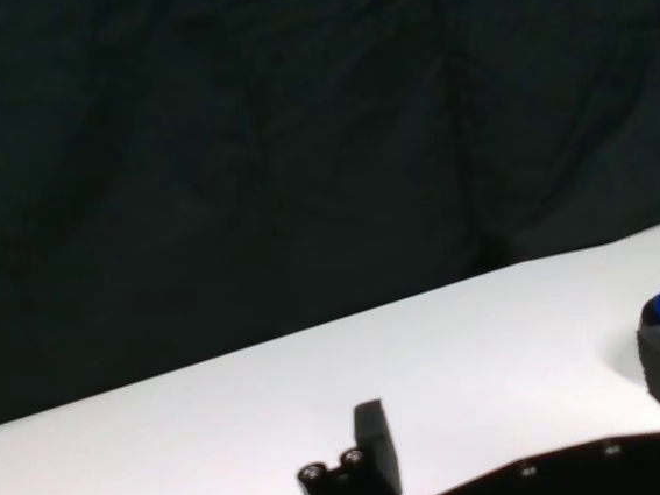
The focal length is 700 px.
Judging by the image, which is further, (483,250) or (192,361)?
(483,250)

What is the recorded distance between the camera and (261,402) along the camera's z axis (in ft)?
1.592

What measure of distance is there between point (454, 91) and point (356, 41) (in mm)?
97

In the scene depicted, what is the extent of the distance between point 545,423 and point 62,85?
0.383 m

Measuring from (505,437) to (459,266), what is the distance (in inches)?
10.47

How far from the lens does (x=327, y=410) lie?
44.9 cm

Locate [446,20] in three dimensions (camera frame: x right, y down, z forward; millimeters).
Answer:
(93, -180, 559)

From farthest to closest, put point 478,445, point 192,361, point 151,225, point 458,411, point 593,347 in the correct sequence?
point 192,361 → point 151,225 → point 593,347 → point 458,411 → point 478,445

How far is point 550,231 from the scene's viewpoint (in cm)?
60.9

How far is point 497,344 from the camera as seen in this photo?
0.477 metres

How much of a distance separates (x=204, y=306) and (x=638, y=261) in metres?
0.348

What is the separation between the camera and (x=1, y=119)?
0.492 m

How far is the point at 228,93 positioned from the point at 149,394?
238 millimetres

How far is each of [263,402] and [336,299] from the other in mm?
136

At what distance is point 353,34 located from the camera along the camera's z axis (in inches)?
20.93

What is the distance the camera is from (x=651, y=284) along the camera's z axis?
0.503 m

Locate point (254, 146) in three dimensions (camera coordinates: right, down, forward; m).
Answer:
(-0.057, -0.076, 0.532)

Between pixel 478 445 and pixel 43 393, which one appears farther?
pixel 43 393

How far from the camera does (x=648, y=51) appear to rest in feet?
1.883

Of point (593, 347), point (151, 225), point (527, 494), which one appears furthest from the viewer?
point (151, 225)

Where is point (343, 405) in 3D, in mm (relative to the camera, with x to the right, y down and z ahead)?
(9, 102, 448)

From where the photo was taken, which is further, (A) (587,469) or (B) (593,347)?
(B) (593,347)

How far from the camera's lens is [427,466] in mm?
362
